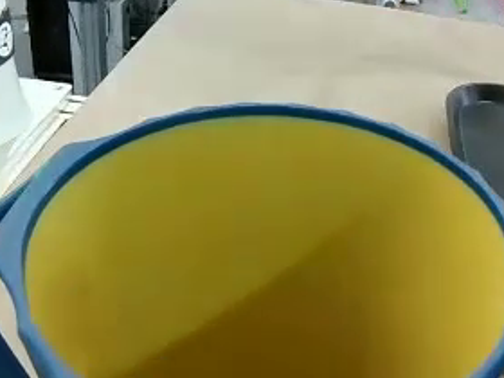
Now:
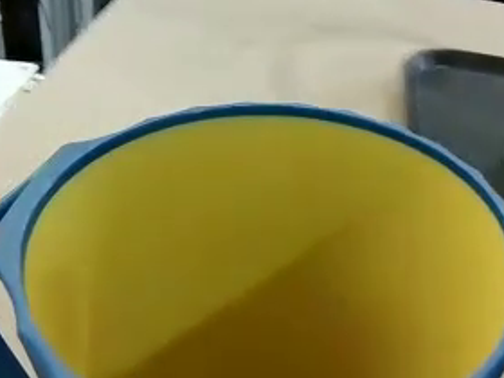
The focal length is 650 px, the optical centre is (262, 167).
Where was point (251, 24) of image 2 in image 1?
[292, 53]
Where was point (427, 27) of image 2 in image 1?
[468, 60]
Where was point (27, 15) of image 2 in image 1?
[58, 30]
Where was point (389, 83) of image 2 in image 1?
[432, 118]
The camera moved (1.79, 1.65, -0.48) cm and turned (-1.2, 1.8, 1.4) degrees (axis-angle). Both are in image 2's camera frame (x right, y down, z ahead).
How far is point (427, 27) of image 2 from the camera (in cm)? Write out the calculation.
In image 1: (468, 60)
Lens distortion: too large to triangulate
Estimated depth ≈ 65.9 cm
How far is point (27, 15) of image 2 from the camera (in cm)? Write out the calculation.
In image 1: (58, 30)
Lens distortion: too large to triangulate
Estimated depth ≈ 220.5 cm
